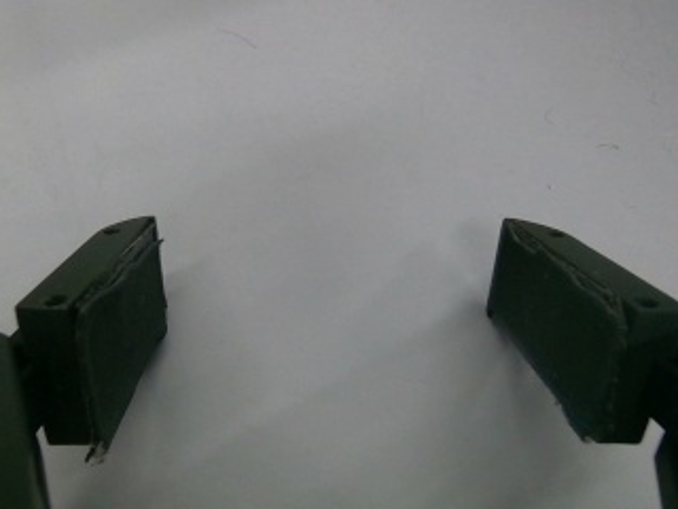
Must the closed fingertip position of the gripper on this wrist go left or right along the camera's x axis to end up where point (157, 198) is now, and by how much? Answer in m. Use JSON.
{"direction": "left", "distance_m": 0.046}

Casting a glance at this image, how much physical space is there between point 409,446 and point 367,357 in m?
0.019

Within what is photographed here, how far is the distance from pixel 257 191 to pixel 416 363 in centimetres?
5.7

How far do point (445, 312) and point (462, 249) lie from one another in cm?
1.8

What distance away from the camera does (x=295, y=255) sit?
4.33 inches

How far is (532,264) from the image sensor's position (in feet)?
0.267

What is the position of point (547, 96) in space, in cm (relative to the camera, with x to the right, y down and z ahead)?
(6.3, -4.8, 14.6)

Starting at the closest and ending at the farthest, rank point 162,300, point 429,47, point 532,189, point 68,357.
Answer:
point 68,357, point 162,300, point 532,189, point 429,47

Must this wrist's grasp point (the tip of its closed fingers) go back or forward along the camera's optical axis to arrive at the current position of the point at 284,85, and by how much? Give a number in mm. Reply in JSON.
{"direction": "forward", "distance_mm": 24}

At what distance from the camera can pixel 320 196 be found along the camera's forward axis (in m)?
0.119

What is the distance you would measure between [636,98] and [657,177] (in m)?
0.031

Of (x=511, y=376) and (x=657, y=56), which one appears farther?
(x=657, y=56)

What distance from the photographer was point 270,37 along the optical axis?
14.7 cm

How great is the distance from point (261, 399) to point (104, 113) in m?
0.092

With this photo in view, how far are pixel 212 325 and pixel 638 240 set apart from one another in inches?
4.25

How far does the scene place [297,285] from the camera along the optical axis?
10.6 cm

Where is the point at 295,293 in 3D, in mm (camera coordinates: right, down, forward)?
(-10, 9, 105)

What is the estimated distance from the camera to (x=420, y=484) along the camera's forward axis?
89 mm

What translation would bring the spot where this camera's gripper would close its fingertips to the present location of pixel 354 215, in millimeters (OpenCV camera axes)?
(4, -16, 4)

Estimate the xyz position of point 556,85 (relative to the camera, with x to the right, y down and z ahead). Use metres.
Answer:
(0.067, -0.052, 0.149)

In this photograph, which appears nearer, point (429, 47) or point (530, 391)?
point (530, 391)

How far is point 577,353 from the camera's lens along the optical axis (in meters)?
0.074

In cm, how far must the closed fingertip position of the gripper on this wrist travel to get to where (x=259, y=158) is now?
4.0

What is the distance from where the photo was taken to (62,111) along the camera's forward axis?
0.406 ft

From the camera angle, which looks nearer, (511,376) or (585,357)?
(585,357)

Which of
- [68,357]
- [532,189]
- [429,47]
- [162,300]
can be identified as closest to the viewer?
[68,357]

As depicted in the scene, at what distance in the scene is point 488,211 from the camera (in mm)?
123
